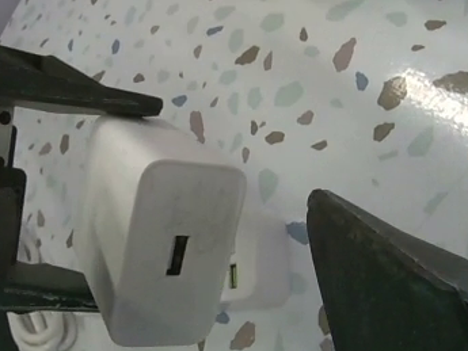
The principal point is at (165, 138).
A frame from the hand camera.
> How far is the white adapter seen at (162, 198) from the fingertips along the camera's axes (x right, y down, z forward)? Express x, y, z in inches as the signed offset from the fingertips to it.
(0.0, -0.1, -0.5)
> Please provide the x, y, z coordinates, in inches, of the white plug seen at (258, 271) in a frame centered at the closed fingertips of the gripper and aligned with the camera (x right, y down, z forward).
(1.9, 2.0, 4.9)
